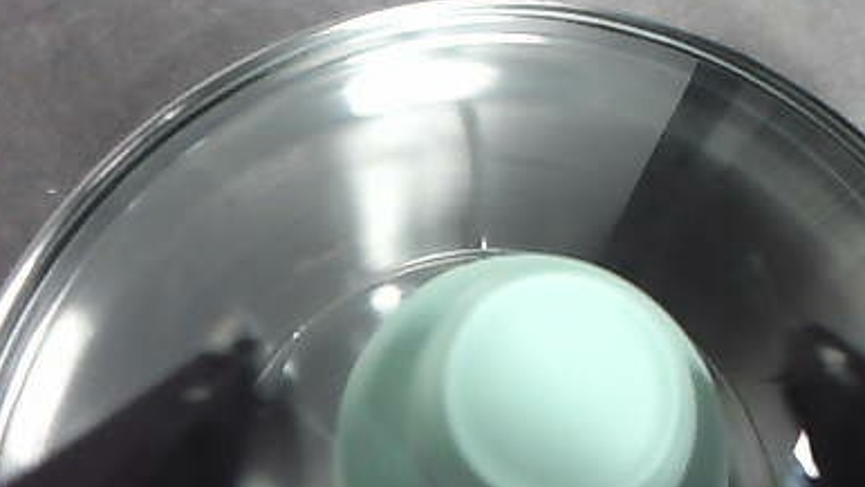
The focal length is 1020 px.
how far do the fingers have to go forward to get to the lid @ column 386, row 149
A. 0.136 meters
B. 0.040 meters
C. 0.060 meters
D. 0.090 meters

C

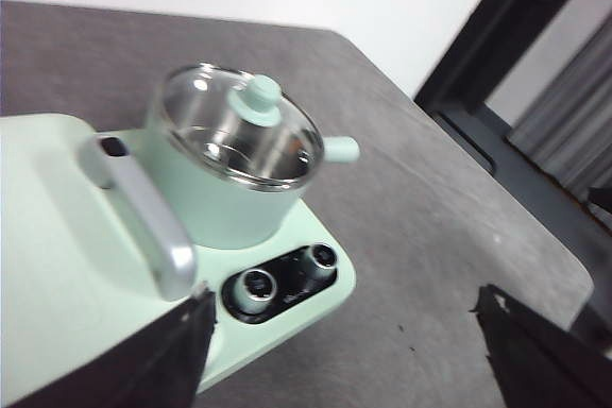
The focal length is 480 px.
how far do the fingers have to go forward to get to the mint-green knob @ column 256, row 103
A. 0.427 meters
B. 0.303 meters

B

